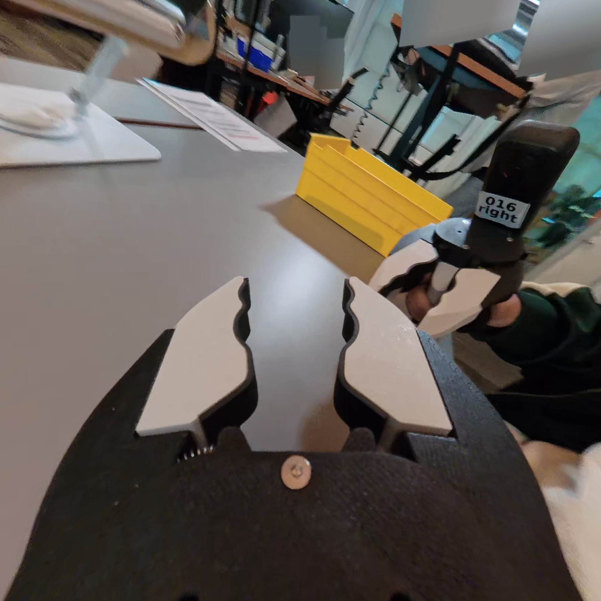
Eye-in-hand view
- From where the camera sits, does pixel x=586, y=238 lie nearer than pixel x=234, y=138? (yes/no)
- No
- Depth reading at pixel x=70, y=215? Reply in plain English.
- 8.7 in.
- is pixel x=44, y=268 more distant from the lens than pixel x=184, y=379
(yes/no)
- Yes
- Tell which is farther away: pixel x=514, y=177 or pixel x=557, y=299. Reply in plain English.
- Farther: pixel x=557, y=299
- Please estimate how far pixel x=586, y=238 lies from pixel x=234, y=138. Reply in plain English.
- My estimate is 159.7 in.
